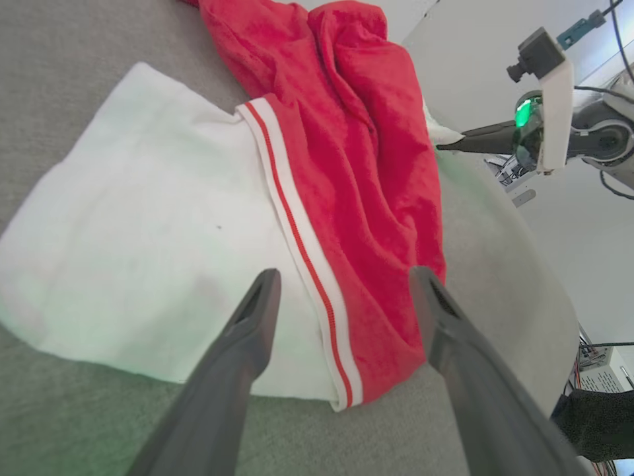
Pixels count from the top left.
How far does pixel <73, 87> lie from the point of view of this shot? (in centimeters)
14.6 cm
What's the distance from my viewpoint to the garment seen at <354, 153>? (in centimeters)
20.8 cm
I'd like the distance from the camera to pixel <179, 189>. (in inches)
5.7 in
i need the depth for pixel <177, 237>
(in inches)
5.4 in
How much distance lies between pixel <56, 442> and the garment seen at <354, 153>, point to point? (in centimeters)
18.6 cm
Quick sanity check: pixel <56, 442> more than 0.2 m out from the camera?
no
